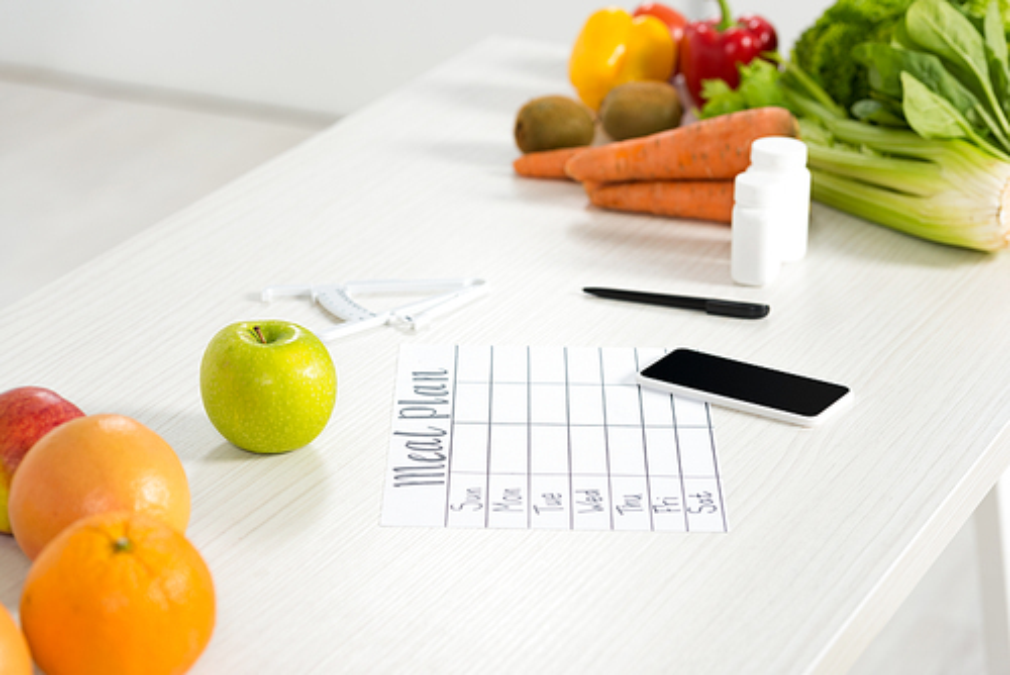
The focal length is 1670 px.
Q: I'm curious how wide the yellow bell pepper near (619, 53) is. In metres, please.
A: Roughly 0.071 metres.
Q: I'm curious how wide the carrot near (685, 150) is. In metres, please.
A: Roughly 0.040 metres.
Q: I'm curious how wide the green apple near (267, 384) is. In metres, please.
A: Roughly 0.080 metres.
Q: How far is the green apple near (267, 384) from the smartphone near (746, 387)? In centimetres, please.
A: Roughly 30.3 centimetres.
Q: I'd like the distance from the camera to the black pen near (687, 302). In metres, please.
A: Estimated at 1.172 metres.
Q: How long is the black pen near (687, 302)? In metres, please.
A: 0.128 metres or so.
